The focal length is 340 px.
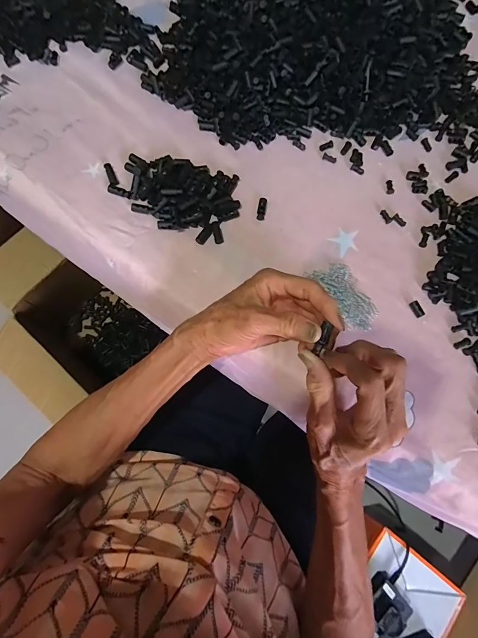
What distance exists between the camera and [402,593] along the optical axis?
2.138ft

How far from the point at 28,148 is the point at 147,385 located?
12.01 inches

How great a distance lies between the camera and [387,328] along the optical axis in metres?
0.354

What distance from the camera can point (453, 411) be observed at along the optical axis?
0.341 m

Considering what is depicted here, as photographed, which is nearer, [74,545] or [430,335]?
[74,545]

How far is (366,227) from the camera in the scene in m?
0.387

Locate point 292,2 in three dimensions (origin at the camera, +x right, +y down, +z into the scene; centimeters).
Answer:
(6.4, -38.1, 40.5)

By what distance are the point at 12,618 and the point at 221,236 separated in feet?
1.146

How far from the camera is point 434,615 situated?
656 mm

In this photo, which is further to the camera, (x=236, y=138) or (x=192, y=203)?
(x=236, y=138)

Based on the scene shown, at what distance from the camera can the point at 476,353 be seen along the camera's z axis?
0.352 m

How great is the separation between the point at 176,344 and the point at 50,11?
0.469m

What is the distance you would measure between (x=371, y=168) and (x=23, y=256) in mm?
691

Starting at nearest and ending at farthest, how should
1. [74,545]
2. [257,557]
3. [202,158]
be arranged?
[74,545], [257,557], [202,158]

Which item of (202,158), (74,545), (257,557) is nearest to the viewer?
(74,545)

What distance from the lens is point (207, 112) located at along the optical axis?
404mm

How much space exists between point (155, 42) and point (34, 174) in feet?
0.785

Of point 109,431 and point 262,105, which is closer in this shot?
point 109,431

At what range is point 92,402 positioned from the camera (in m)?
0.338

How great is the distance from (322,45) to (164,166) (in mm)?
243

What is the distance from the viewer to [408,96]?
42.0 centimetres

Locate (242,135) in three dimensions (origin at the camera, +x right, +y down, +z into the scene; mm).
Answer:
(4, -221, 405)

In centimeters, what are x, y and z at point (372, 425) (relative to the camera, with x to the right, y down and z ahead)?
(9.5, 7.6, 23.8)
